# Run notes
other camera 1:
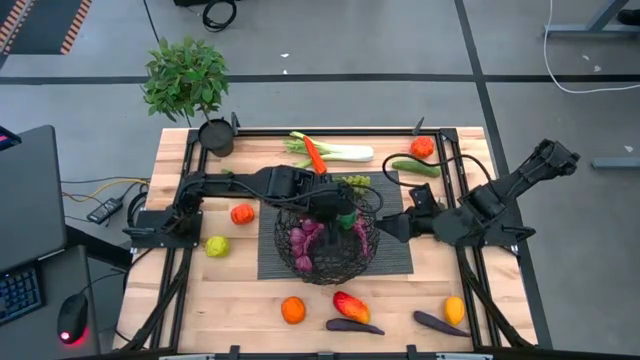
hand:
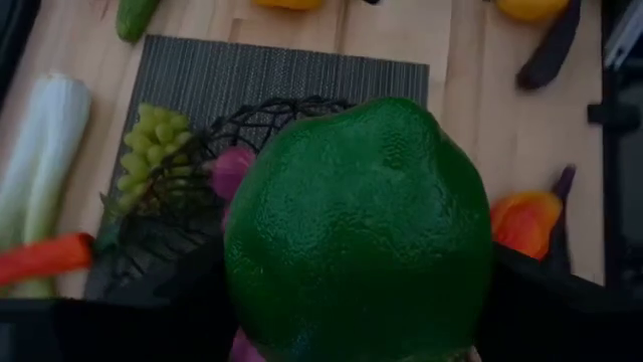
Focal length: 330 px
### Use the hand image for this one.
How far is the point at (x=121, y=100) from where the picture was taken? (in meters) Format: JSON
{"value_m": 0.391}

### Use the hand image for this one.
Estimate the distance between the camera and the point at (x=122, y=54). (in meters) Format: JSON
{"value_m": 0.403}

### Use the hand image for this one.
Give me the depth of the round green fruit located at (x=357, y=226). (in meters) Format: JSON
{"value_m": 0.063}

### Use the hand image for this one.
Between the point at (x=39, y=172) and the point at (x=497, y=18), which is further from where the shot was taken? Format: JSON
{"value": "point at (x=497, y=18)"}

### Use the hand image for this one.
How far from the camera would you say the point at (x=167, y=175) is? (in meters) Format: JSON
{"value_m": 0.280}

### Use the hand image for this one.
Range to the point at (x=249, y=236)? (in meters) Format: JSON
{"value_m": 0.068}

